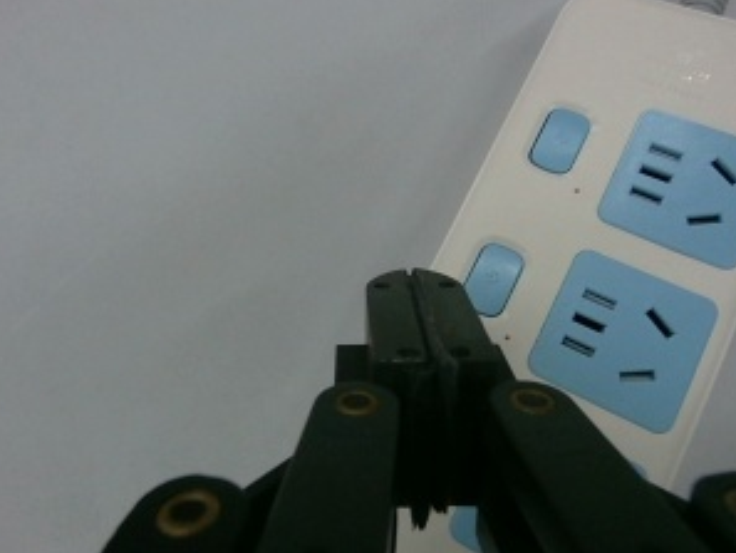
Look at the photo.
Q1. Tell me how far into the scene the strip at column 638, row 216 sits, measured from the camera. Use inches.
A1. 5.3in

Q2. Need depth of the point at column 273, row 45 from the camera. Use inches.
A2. 8.1in

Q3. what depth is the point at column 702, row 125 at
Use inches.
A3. 5.4in

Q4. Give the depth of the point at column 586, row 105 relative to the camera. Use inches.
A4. 5.7in

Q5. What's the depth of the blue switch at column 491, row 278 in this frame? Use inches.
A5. 5.4in

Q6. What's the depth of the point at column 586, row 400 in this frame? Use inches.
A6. 5.0in

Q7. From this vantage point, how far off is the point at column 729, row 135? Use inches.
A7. 5.3in

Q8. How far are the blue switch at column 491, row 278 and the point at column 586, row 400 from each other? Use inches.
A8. 1.4in

